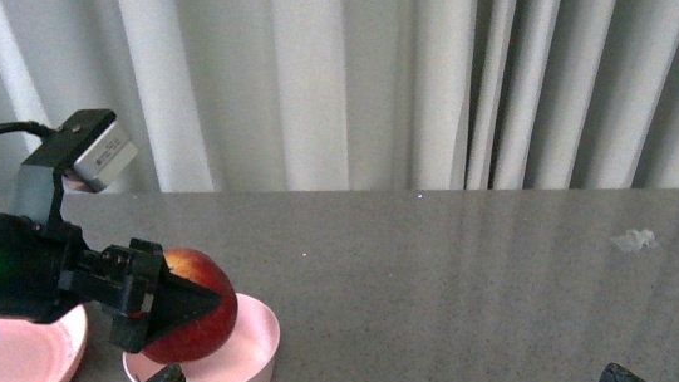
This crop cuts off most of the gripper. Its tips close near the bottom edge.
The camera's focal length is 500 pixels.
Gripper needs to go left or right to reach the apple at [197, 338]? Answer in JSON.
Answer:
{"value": "left"}
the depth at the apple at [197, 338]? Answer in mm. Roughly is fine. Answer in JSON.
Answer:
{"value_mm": 360}
